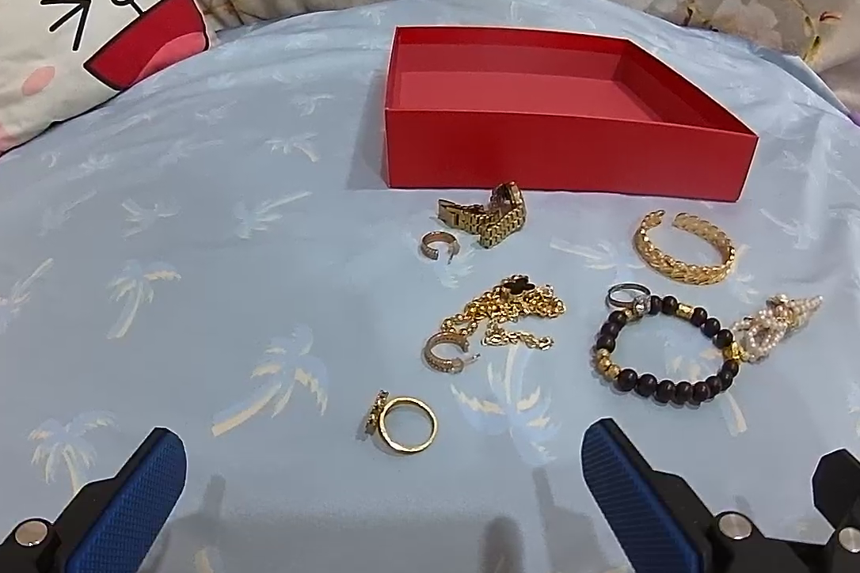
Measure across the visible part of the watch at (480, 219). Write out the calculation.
True size ≈ 4.1 cm
Edge pixels: (449, 227), (526, 208)
Size in pixels = sqrt((526 - 449)^2 + (227 - 208)^2) = 79 px
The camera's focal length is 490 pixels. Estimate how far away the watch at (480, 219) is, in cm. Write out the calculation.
Distance = focal length * true size / size in pixels = 490 * 4.1 / 79 = 25.4 cm
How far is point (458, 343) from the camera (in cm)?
18.9
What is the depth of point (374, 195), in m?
0.278
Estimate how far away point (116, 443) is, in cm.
15.8
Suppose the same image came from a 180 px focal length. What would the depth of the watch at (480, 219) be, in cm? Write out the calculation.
Distance = focal length * true size / size in pixels = 180 * 4.1 / 79 = 9.3 cm
